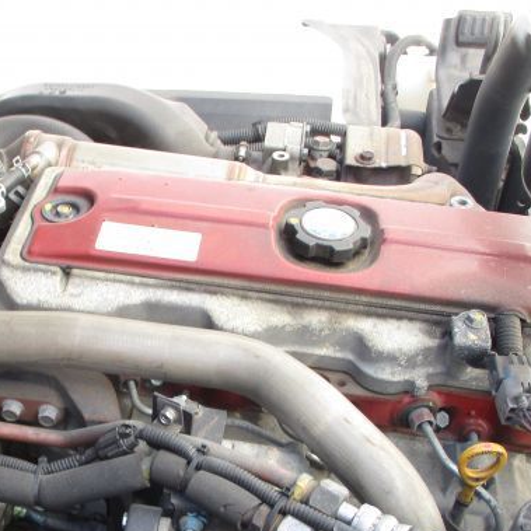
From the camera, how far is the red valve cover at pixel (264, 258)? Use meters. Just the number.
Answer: 0.960
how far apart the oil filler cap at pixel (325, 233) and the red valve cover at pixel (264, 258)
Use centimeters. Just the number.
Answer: 5.8
